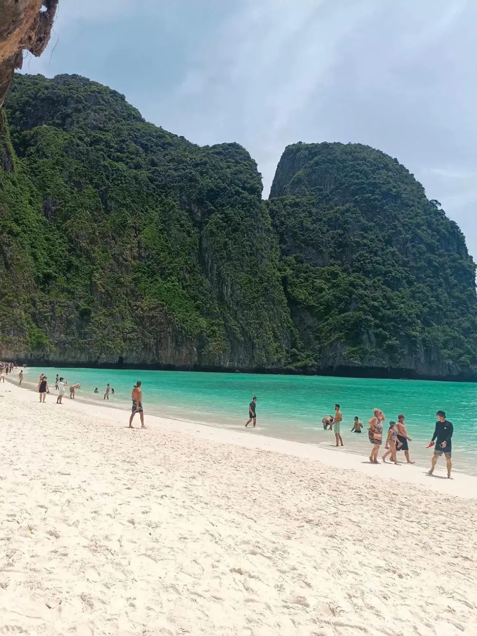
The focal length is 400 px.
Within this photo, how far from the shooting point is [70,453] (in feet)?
26.1

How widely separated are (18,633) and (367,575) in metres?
3.31

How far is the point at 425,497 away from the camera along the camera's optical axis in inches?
311

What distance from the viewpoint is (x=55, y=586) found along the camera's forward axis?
10.6 ft

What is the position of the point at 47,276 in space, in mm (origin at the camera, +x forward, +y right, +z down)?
(69500, -33222, -7191)

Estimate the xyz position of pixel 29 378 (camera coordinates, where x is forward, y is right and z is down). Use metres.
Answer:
(39.62, -20.74, 5.98)

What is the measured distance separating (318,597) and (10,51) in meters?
5.39

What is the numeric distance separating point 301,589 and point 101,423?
11826 mm

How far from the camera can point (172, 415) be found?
19.9 meters

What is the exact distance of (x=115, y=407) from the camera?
70.7 feet

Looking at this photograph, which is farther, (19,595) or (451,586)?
(451,586)

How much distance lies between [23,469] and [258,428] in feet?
39.6

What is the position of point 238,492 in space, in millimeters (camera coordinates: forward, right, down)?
(6727, 4, 2944)

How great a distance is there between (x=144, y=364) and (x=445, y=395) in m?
51.6

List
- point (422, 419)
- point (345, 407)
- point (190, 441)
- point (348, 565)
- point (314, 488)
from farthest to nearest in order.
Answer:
point (345, 407)
point (422, 419)
point (190, 441)
point (314, 488)
point (348, 565)

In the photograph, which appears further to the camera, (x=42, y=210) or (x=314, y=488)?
(x=42, y=210)

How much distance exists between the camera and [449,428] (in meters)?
10.0

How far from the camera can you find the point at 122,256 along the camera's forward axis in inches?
3132

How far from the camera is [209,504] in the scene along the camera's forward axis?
5.75 metres

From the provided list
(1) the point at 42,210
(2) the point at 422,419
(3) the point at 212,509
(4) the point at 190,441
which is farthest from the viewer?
(1) the point at 42,210

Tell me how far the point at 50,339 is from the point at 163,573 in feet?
223

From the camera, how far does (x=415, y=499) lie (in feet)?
25.1

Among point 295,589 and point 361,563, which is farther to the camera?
point 361,563
